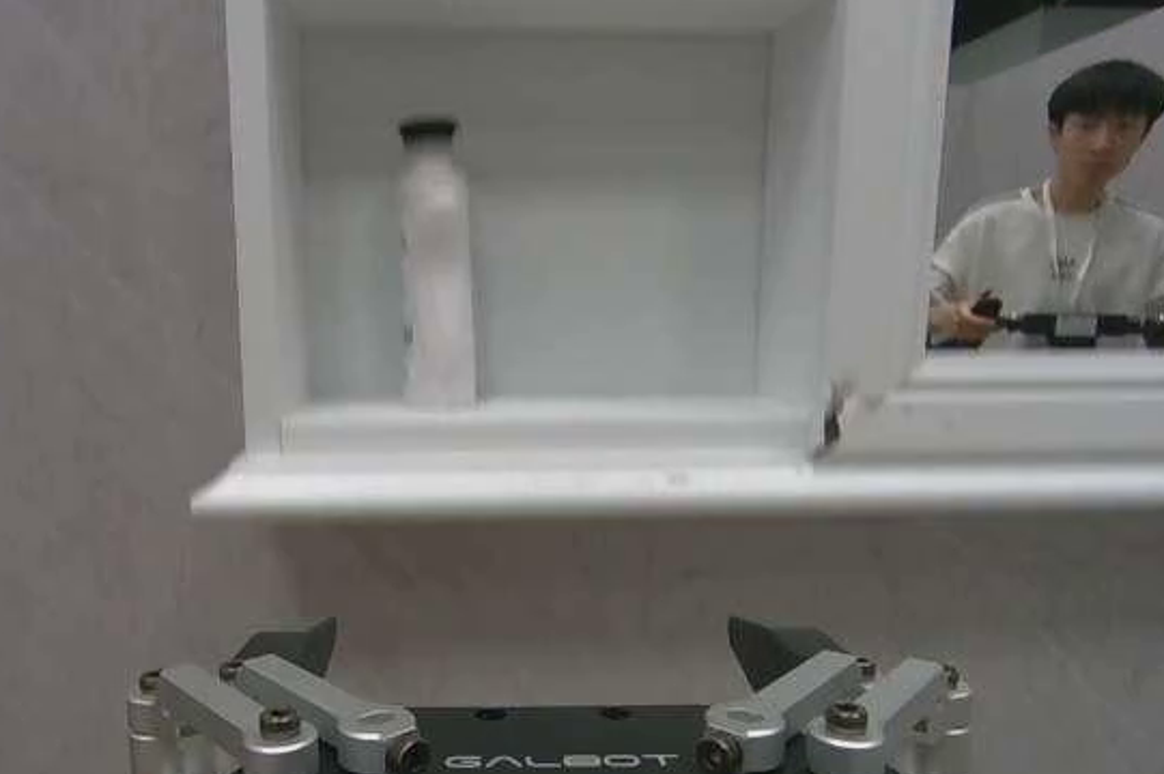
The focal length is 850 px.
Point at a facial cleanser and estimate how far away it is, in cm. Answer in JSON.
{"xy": [437, 267], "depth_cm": 43.5}
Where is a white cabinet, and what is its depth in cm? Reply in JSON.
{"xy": [530, 484], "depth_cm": 39.3}
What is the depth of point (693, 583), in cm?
52.4
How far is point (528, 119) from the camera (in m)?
0.49
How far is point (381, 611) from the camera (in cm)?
52.4
